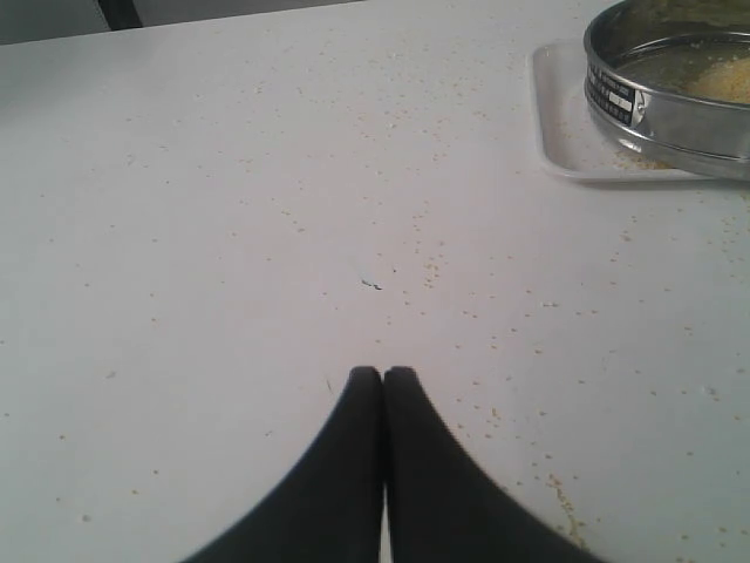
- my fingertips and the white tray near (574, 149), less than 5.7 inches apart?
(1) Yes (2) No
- 2
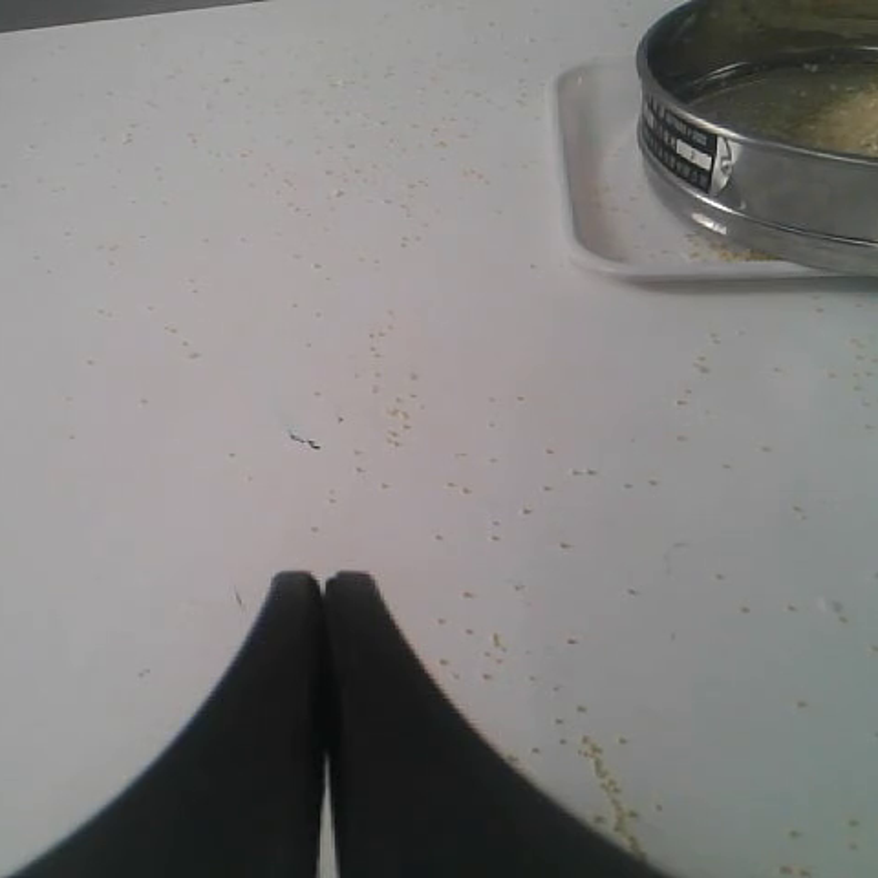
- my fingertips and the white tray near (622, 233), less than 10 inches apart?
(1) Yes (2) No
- 2
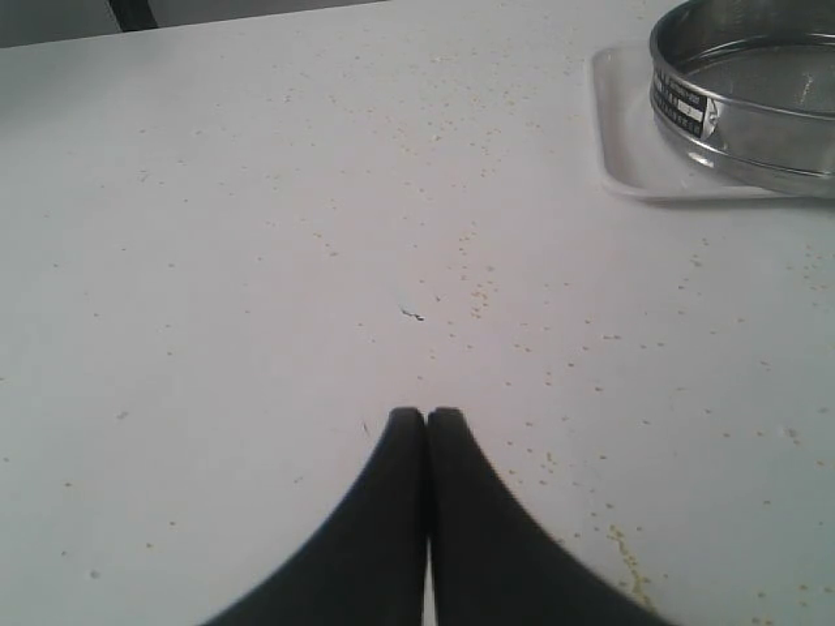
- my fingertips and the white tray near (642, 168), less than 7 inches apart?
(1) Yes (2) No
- 2
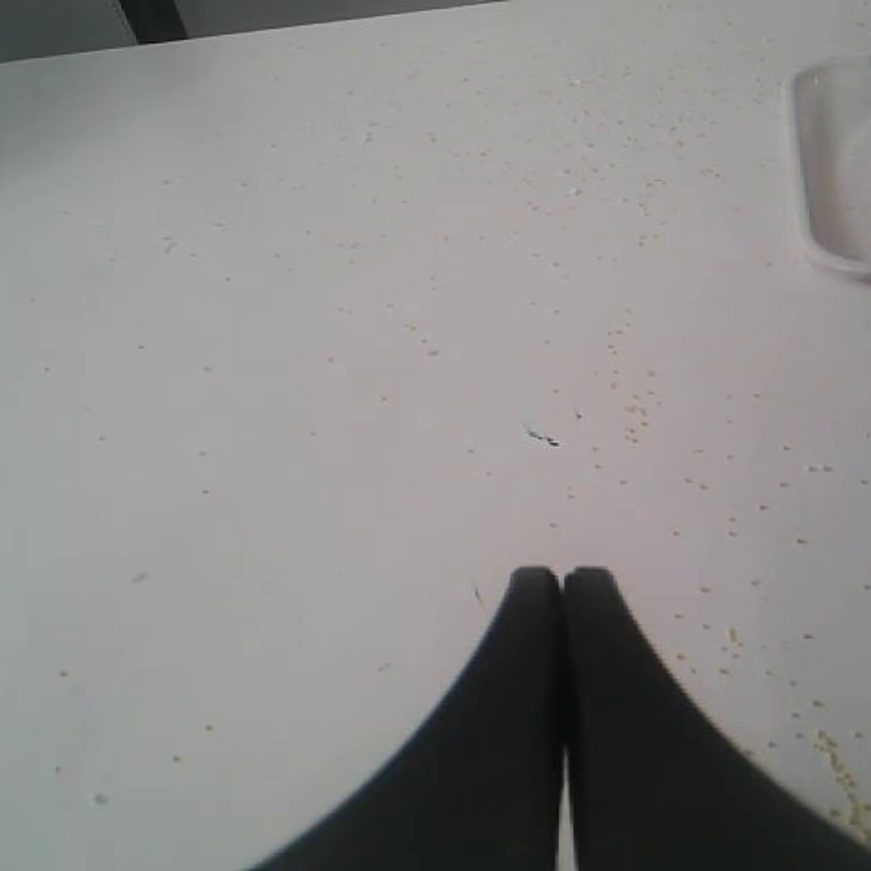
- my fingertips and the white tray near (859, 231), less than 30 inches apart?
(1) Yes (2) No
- 1
